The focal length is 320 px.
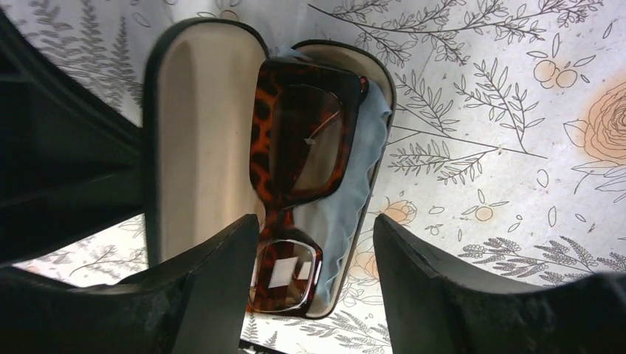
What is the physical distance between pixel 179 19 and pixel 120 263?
18.7 cm

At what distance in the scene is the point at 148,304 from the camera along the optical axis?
55 mm

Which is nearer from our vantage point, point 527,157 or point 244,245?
point 244,245

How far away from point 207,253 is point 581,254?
0.201 m

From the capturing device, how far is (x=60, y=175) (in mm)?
115

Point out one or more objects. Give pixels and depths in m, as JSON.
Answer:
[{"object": "sunglasses", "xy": [304, 141], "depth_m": 0.139}, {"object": "open black case", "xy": [199, 133], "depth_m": 0.133}, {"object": "light-blue cloth", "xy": [365, 166], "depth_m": 0.141}]

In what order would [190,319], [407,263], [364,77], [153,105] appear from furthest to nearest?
[364,77] → [153,105] → [407,263] → [190,319]

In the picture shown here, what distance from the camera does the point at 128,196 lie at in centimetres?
13.8

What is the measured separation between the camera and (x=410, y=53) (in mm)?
150

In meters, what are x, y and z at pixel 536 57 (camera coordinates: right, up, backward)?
(0.099, 0.055, -0.142)

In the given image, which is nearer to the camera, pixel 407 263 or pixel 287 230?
pixel 407 263

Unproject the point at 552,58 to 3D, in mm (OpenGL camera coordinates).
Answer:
(105, 54, -141)

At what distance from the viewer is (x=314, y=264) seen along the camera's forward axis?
15.7 cm

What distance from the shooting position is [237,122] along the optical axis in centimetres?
14.3

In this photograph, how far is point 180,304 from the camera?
68mm

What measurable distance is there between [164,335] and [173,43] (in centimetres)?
9.4

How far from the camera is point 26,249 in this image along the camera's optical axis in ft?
0.361

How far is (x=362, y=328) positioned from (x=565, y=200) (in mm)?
152
